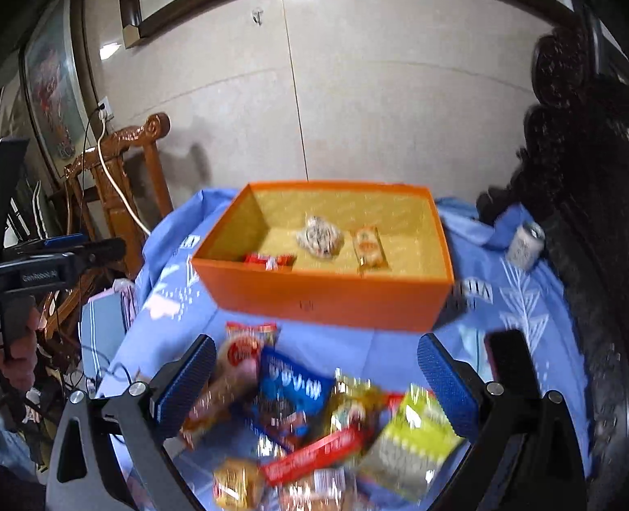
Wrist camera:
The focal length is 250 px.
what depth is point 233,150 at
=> About 0.558 m.
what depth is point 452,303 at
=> About 0.348 m.
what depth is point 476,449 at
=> About 0.038 m.
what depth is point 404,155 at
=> About 0.467 m.
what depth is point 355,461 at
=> About 0.177 m.
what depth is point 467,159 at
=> About 0.425 m.
